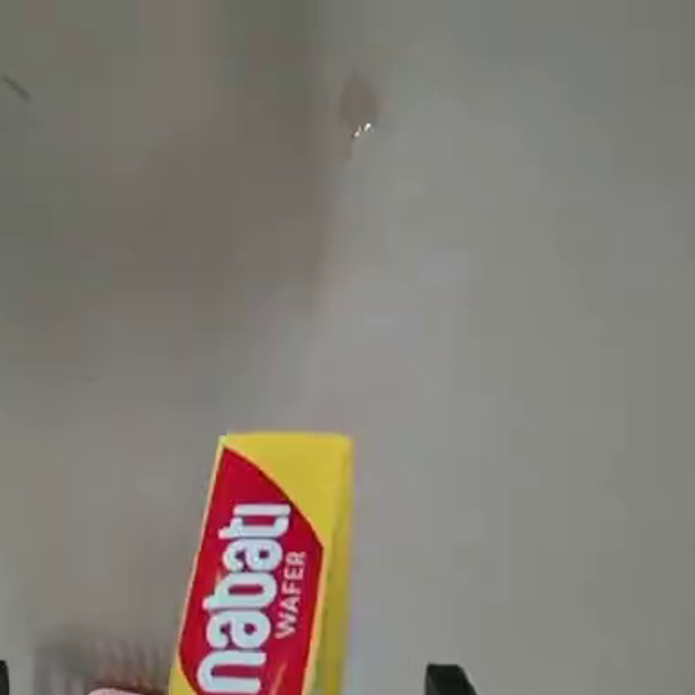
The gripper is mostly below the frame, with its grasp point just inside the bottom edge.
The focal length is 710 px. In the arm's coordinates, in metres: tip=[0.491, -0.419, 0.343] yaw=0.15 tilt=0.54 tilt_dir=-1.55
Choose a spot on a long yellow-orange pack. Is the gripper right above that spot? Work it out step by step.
Long yellow-orange pack: pixel (258, 672)
Spot straight below the gripper: (297, 181)
Error right in the image ~ 0.006 m, ignoring height (the point only appears left of the landing spot because of the viewpoint)
Error up in the image ~ -0.027 m
Image right, in the arm's axes = (cos(yaw), sin(yaw)) = (cos(0.15), sin(0.15)) = (0.989, 0.149)
Image up, in the arm's axes = (-sin(yaw), cos(yaw)) = (-0.149, 0.989)
Move = error right * image right + error up * image up = 0.006 * (0.989, 0.149) + (-0.027) * (-0.149, 0.989) = (0.010, -0.026) m
New position = tip + move = (0.491, -0.419) + (0.010, -0.026) = (0.501, -0.445) m
Length of the move = sqrt(0.010**2 + (-0.026)**2) = 0.028 m
Lined up (within 0.02 m)? 0.028 >= 0.02, so no
